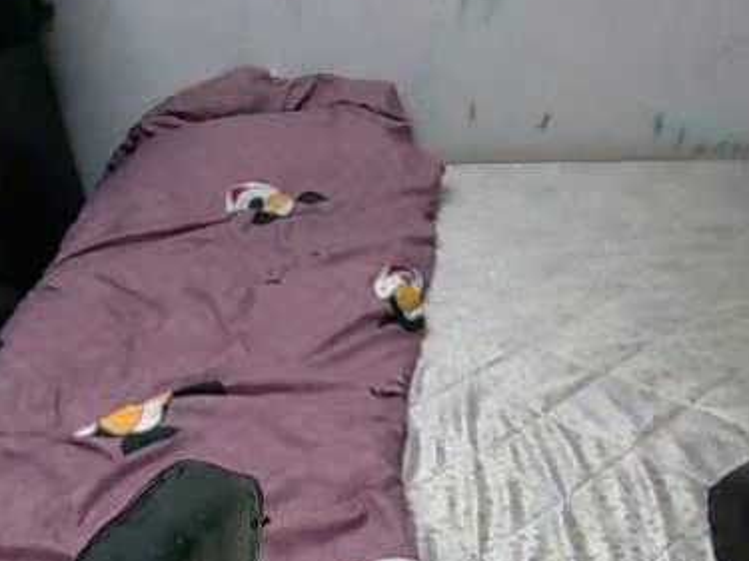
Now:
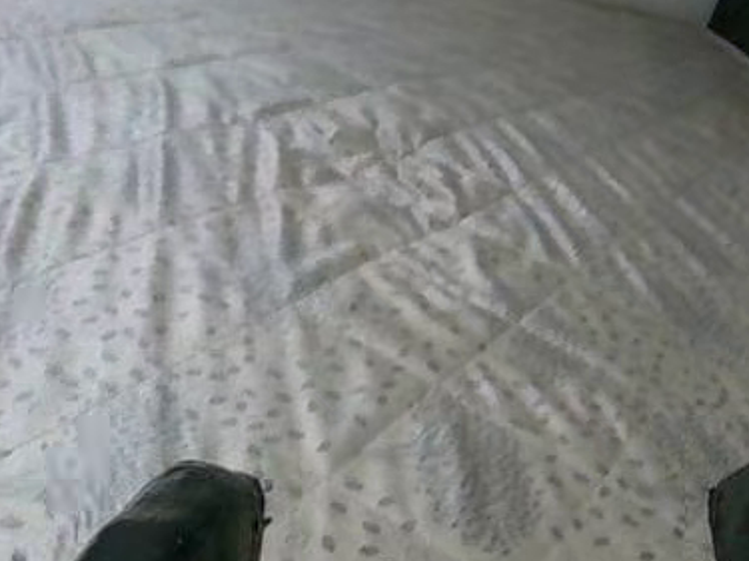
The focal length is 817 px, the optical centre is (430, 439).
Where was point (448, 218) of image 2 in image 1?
out of view
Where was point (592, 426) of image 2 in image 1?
out of view
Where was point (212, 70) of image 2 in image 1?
[678, 428]
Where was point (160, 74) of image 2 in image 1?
[637, 450]
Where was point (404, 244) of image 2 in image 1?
out of view
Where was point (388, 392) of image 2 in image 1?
out of view
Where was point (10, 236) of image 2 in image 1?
out of view
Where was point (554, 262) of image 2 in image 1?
out of view
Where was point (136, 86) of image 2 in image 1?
[622, 475]
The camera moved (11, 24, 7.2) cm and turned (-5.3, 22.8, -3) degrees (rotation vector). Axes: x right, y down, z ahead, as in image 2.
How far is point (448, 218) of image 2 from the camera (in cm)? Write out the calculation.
Same point in image 1: out of view, so can't triangulate
Depth: about 60.2 cm
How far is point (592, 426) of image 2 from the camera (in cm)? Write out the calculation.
Same point in image 1: out of view, so can't triangulate
Depth: about 44.7 cm
